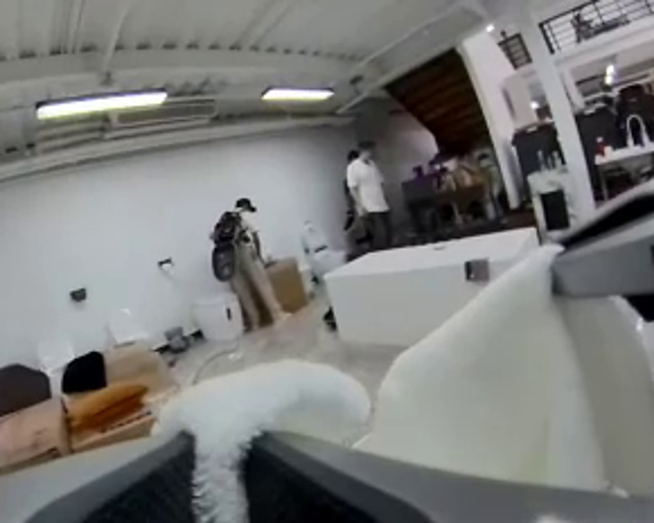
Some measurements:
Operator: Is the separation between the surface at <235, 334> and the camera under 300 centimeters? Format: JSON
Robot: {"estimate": false}
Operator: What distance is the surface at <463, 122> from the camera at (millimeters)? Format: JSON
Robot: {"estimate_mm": 5758}
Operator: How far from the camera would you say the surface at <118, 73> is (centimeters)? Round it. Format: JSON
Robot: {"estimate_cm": 212}
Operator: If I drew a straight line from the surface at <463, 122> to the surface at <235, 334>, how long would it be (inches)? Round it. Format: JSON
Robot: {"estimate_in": 200}
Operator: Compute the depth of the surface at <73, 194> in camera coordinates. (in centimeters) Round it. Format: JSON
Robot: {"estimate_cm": 306}
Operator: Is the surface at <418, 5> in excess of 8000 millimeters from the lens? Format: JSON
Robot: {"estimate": false}
